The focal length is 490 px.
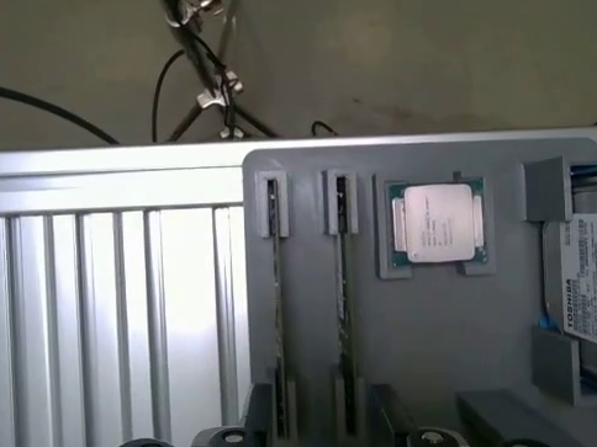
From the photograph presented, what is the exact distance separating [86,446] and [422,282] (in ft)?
0.70

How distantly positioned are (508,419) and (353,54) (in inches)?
40.83

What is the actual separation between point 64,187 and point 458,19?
44.92 inches

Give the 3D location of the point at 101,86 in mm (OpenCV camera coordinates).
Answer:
(-462, -322, 1117)

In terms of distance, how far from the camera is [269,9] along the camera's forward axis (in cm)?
113.9

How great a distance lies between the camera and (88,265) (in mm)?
277

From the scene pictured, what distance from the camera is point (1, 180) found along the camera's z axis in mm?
273

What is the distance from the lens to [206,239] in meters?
0.28

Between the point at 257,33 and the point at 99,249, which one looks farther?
the point at 257,33

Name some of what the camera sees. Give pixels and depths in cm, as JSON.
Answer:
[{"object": "processor chip", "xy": [436, 224], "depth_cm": 26.6}, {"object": "grey tray", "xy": [433, 333], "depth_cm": 28.0}, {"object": "ribbed metal table", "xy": [99, 322], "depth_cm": 27.7}]

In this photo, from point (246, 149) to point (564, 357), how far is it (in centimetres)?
20.2

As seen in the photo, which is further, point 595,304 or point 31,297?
point 31,297

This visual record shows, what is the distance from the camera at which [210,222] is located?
28.2 centimetres

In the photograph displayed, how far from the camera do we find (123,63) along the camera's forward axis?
1.12m

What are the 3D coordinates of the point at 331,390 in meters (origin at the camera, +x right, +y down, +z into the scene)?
(0.018, 0.094, 0.275)

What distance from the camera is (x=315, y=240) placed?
0.901 feet

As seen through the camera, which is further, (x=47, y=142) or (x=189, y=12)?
(x=47, y=142)

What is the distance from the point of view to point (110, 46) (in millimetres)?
1119
